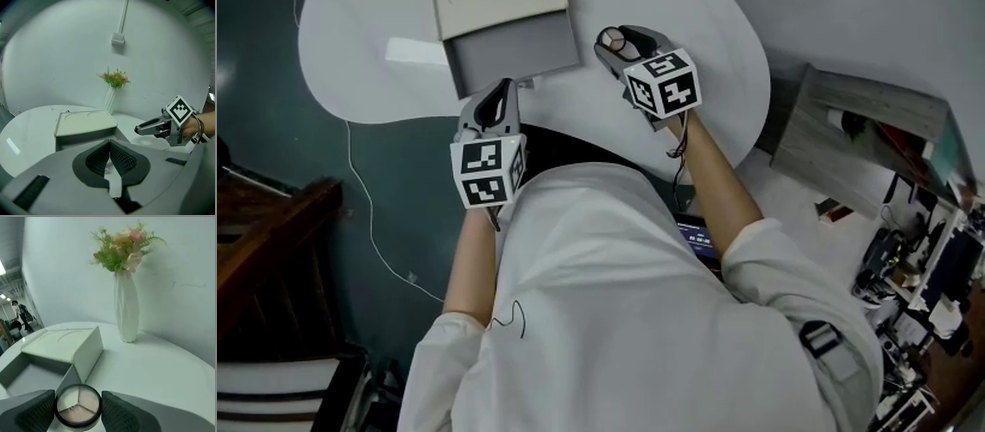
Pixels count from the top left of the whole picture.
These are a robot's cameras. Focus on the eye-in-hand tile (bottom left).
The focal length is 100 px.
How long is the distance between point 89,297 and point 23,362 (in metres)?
0.458

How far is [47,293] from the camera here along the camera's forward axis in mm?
1113

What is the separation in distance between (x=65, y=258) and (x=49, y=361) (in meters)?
0.641

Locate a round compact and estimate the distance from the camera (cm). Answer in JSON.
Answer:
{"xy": [78, 404], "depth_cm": 7.4}

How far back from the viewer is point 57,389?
0.410 feet

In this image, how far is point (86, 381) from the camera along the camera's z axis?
0.683 ft

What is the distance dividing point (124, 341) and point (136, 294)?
151 millimetres

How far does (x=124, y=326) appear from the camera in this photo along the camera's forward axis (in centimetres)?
31.1

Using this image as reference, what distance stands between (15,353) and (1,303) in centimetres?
429.8

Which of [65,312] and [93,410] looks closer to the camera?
[93,410]

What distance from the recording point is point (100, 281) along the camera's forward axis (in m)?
0.455

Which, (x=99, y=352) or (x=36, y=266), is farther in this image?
(x=36, y=266)

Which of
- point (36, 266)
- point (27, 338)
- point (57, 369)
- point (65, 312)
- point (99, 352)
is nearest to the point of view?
point (57, 369)

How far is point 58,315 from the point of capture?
3.616ft

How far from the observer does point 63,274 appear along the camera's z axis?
656 millimetres

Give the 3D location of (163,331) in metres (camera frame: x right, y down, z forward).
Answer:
(0.185, 0.017, 0.333)

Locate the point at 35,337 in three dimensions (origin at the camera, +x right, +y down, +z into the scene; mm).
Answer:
(-267, 40, 310)

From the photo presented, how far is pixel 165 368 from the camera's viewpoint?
0.226m
